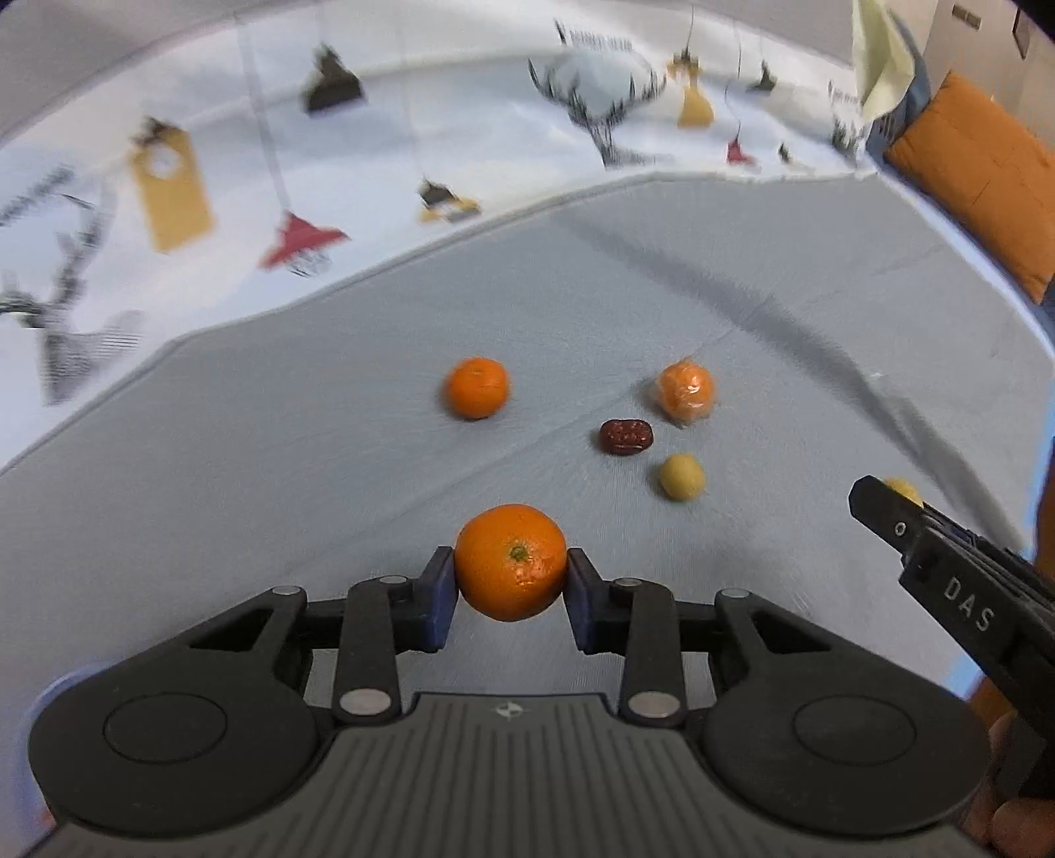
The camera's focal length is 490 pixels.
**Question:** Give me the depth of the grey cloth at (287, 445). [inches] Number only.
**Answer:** 10.9

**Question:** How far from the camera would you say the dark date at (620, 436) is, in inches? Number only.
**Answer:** 11.2

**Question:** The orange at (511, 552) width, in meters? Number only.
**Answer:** 0.030

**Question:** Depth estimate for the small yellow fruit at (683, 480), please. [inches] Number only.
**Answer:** 10.5

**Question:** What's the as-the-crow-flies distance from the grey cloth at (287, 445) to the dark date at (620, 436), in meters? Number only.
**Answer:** 0.201

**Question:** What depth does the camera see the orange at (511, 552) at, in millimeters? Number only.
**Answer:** 125

